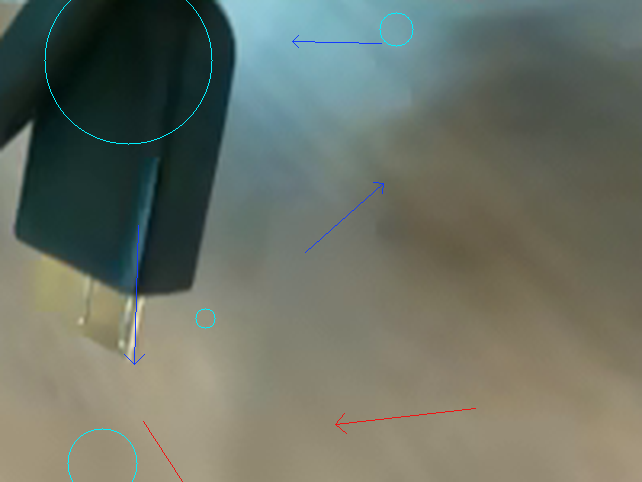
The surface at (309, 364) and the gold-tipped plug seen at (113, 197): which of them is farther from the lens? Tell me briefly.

The surface at (309, 364) is the farther one.

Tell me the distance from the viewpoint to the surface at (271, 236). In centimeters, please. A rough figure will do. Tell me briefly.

That's 11 centimetres.

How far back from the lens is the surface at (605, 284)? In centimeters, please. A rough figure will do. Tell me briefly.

Roughly 10 centimetres.

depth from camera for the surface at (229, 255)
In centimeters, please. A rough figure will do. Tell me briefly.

11 centimetres or so.

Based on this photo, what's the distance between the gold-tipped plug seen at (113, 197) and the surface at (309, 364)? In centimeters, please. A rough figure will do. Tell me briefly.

Around 3 centimetres, point to point.

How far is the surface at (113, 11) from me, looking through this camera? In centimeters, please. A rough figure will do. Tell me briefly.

The depth is 8 centimetres.

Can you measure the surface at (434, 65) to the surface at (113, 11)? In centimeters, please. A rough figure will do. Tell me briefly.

That's roughly 4 centimetres.

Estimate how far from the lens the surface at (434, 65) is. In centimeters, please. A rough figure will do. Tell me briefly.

About 11 centimetres.

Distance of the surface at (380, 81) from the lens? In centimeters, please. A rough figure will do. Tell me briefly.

It's roughly 11 centimetres from the lens.

